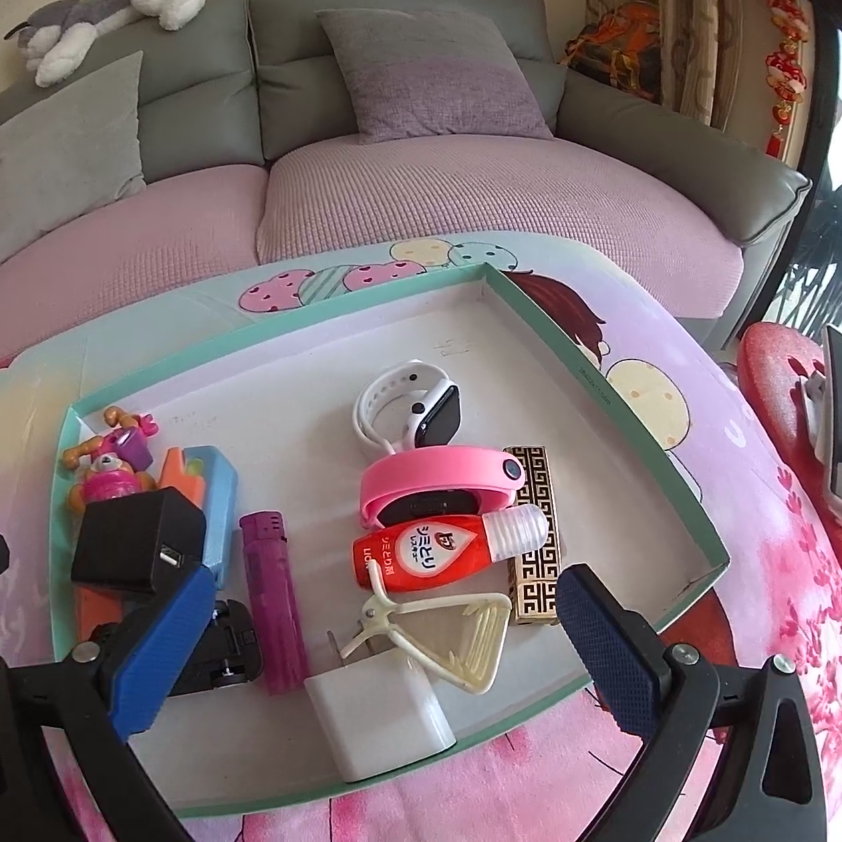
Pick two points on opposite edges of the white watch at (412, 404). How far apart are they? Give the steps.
Physical span ~ 5.0 cm
Opposite edges: (352, 418), (458, 395)
Span in pixels = sqrt((458 - 352)**2 + (418 - 395)**2) = 108 px
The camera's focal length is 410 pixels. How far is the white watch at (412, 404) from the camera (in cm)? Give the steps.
Depth = focal length * physical span / span in pixels = 410 * 5.0 / 108 = 19.0 cm
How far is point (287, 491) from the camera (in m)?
0.194
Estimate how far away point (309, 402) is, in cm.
22.4
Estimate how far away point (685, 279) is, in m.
0.467
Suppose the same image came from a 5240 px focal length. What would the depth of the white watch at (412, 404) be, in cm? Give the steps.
Depth = focal length * physical span / span in pixels = 5240 * 5.0 / 108 = 242.6 cm
